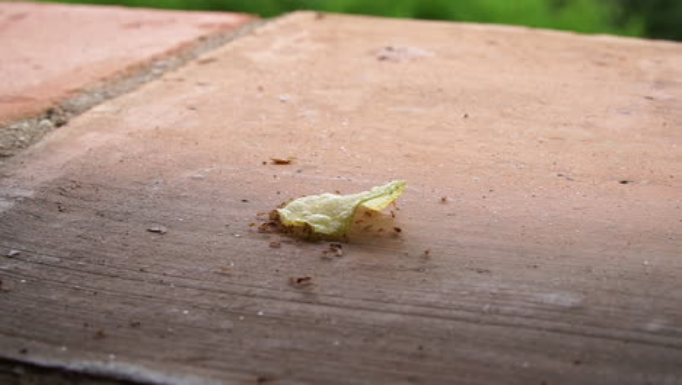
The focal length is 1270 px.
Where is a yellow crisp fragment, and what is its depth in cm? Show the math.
Position in the image: (337, 209)
Opposite edges: (281, 222), (404, 188)
Size in pixels = √((404 - 281)² + (222 - 188)²) = 128 px
Actual size ≈ 2.8 cm
Depth = focal length × actual size / size in pixels = 1270 × 2.8 / 128 = 27.8 cm
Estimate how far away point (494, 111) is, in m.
0.34
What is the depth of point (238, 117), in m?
0.34
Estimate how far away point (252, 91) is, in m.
0.36
